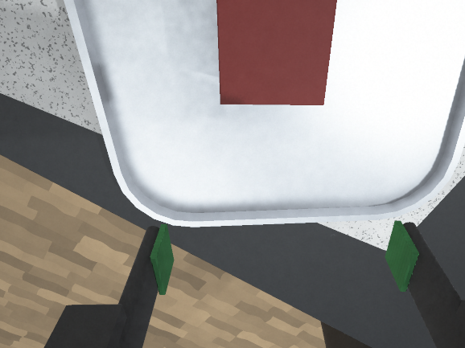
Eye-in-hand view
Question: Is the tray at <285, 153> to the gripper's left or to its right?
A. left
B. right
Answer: B.

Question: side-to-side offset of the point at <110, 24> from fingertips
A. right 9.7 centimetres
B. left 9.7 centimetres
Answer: B.

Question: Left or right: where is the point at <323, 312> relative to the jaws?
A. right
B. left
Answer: A.

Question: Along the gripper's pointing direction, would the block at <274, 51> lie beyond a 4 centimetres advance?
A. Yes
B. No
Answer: A.

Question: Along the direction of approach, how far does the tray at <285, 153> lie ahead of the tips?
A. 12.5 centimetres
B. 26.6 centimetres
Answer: A.

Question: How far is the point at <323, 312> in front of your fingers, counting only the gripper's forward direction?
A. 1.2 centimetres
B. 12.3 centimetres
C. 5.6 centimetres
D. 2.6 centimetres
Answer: B.

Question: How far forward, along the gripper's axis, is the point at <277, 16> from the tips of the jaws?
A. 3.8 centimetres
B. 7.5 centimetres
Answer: B.

